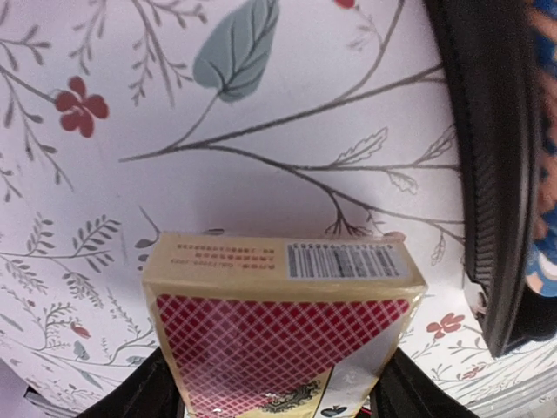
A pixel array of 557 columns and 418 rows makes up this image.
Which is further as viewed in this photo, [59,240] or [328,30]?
[59,240]

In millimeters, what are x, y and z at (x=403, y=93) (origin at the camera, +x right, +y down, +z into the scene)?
(33, -29, 68)

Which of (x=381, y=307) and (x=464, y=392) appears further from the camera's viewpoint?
(x=464, y=392)

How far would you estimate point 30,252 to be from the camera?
9.8cm

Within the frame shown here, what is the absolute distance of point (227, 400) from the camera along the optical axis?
0.256 feet

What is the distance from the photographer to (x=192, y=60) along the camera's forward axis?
0.065 meters

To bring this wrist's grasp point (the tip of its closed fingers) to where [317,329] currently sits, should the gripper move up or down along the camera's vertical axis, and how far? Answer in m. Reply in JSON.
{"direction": "up", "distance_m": 0.024}

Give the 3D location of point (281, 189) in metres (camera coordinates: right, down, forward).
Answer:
(0.002, -0.004, 0.082)

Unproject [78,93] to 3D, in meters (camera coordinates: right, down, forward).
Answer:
(-0.057, -0.032, 0.068)

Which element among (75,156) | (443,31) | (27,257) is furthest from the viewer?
(27,257)

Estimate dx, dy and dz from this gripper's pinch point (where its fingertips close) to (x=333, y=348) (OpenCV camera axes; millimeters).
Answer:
(14, -16, -27)

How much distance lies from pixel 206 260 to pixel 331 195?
0.039 meters

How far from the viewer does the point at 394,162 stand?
3.04 inches

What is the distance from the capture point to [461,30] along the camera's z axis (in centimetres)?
4.7

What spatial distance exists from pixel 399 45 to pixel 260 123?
0.041m

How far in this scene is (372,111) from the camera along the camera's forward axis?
7.1 cm

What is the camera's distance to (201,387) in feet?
0.245

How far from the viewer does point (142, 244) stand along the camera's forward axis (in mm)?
93

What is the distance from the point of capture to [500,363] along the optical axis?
5.51 inches

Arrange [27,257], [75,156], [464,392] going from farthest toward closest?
1. [464,392]
2. [27,257]
3. [75,156]

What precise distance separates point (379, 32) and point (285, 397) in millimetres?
104

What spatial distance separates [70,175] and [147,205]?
29mm

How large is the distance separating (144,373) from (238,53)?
0.286 ft

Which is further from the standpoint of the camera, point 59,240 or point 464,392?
point 464,392

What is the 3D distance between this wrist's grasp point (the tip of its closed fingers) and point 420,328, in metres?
0.067

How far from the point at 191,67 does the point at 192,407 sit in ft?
0.340

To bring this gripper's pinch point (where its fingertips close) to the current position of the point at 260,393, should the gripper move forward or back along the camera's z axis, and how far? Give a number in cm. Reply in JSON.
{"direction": "back", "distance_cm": 1.8}
